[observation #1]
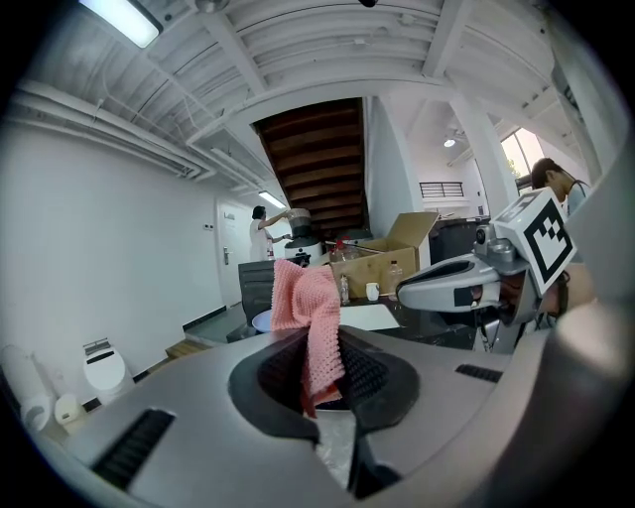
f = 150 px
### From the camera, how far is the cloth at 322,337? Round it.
roughly 0.1 m

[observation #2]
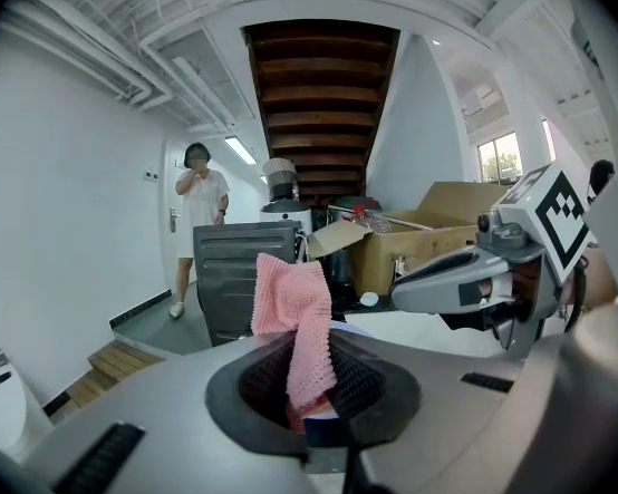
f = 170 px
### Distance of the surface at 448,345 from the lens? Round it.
roughly 0.3 m

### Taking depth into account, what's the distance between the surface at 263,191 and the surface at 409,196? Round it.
roughly 4.0 m

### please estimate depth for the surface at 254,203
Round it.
roughly 4.3 m

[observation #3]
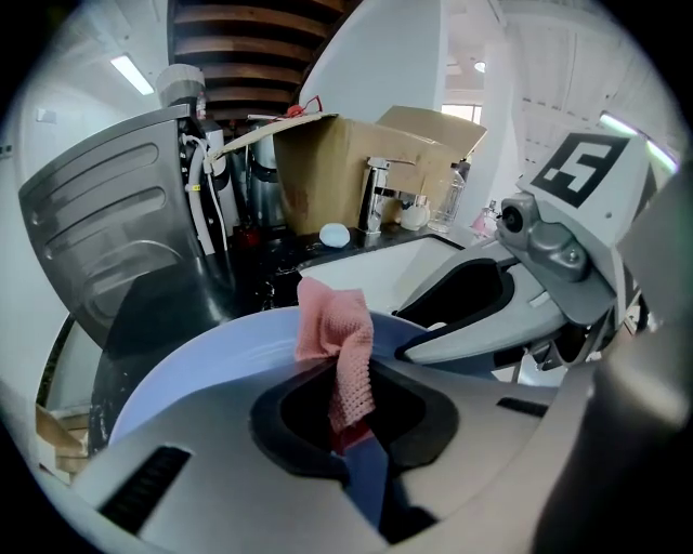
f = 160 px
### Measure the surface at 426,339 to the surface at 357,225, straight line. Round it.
roughly 0.4 m

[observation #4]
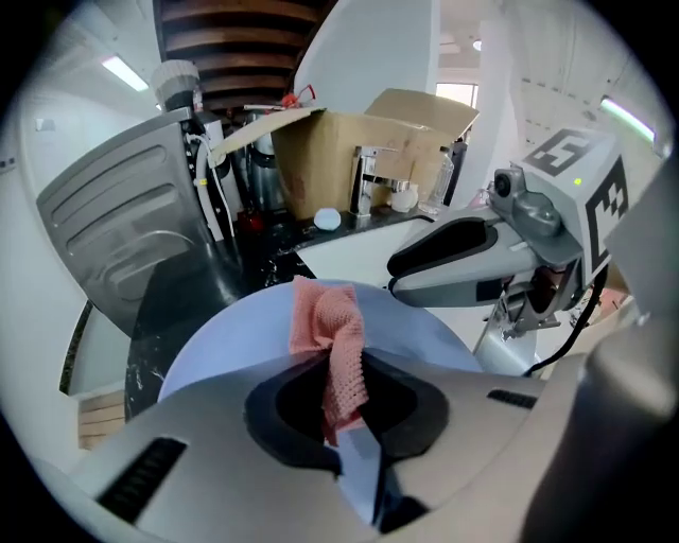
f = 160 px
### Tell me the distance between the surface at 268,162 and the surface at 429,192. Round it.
roughly 1.1 m

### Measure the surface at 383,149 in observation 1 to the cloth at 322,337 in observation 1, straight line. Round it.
roughly 1.9 m

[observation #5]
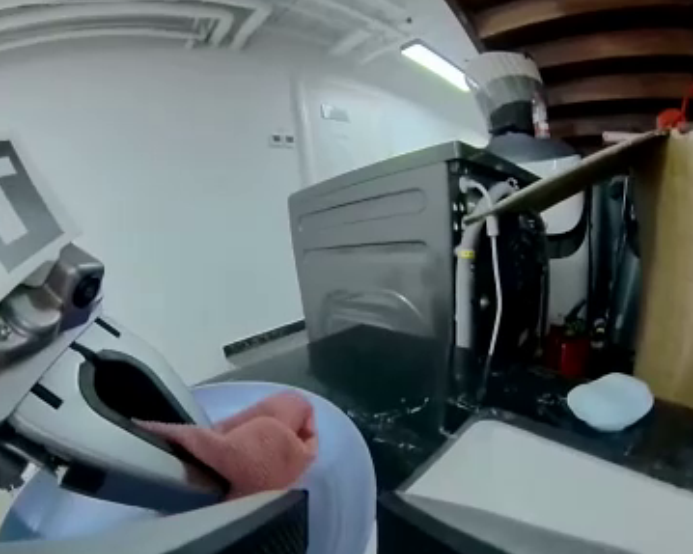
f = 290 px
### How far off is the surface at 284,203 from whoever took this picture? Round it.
roughly 2.3 m

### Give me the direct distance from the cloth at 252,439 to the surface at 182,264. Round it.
roughly 1.9 m

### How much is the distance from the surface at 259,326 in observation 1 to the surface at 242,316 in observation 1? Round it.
roughly 2.0 m

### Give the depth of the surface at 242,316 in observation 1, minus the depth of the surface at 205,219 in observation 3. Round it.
1.9 m

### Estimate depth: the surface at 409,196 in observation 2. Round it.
roughly 1.4 m

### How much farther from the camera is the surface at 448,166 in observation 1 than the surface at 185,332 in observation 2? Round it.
1.4 m

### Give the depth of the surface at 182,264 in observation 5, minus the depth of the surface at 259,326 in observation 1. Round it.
1.2 m

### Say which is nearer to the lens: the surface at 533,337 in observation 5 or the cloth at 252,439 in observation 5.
the cloth at 252,439 in observation 5

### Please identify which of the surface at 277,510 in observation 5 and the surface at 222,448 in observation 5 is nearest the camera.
the surface at 277,510 in observation 5

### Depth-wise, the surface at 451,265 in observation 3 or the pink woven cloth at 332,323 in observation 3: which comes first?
the pink woven cloth at 332,323 in observation 3

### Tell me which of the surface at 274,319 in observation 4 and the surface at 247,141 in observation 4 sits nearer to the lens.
the surface at 274,319 in observation 4

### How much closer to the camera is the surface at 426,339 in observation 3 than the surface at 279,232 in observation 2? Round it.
0.6 m

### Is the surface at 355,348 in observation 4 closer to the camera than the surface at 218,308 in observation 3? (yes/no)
yes

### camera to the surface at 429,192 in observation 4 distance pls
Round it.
roughly 0.5 m

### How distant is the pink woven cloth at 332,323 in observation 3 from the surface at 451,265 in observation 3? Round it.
roughly 0.1 m

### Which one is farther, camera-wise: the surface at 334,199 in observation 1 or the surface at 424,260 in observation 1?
the surface at 334,199 in observation 1

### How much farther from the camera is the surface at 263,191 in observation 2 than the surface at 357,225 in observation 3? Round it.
4.1 m

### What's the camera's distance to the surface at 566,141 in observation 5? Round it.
roughly 1.7 m

